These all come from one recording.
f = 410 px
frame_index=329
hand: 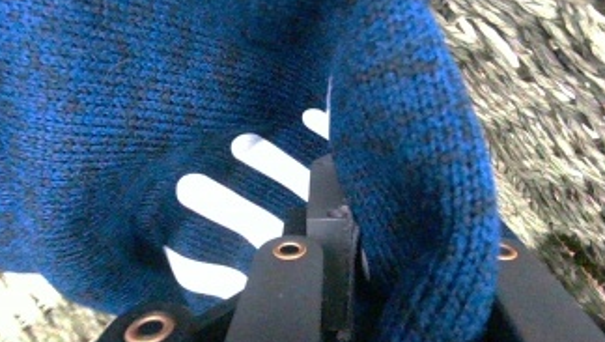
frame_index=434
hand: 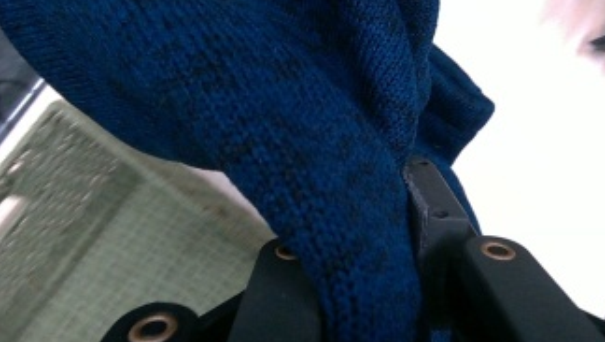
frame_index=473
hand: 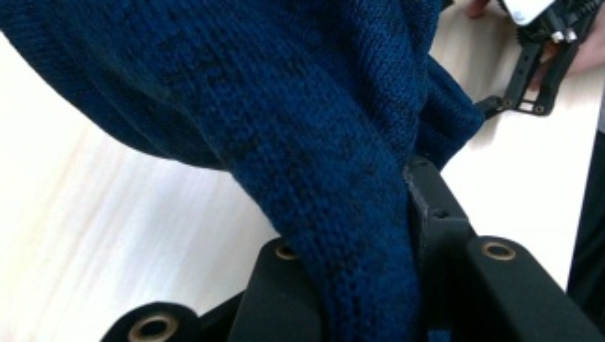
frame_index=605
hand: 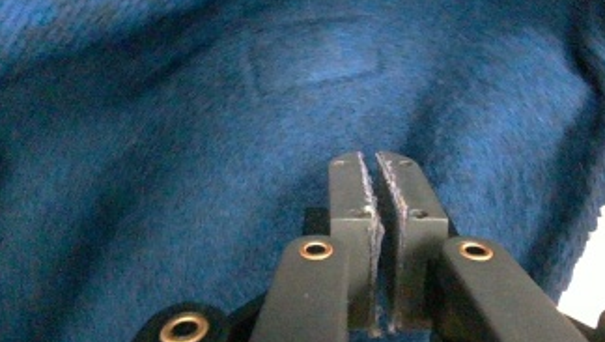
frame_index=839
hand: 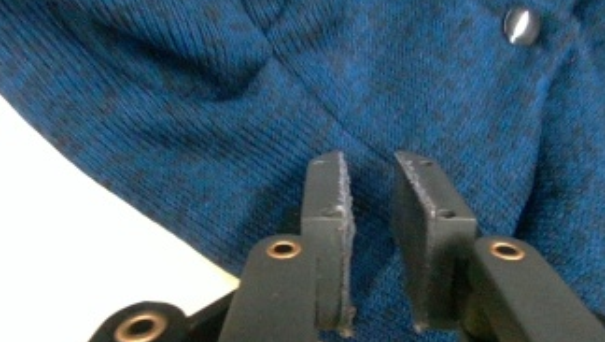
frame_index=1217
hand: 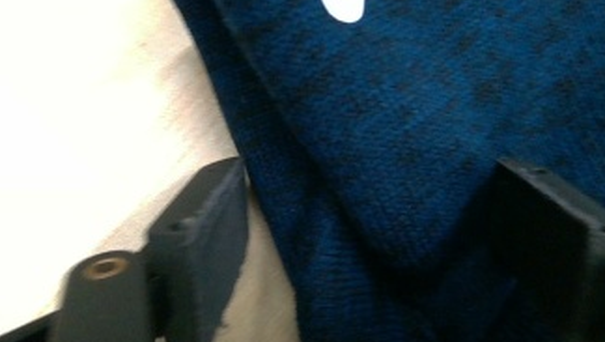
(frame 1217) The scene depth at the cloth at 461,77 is 10 centimetres.
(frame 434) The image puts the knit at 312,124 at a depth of 7 centimetres.
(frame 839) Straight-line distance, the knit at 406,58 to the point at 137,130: 9 centimetres.
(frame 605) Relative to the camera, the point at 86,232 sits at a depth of 11 centimetres.
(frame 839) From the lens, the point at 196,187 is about 11 centimetres away.
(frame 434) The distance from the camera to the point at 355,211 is 7 centimetres.
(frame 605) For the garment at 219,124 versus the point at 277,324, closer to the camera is the point at 277,324.
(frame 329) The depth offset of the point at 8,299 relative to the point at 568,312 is 13 centimetres.
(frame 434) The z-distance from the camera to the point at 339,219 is 7 centimetres.
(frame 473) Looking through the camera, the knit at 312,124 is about 7 centimetres away.
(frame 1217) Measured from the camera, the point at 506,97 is 10 centimetres away.
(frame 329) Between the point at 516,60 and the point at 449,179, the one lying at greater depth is the point at 516,60.
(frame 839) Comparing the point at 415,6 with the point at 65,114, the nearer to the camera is the point at 65,114.
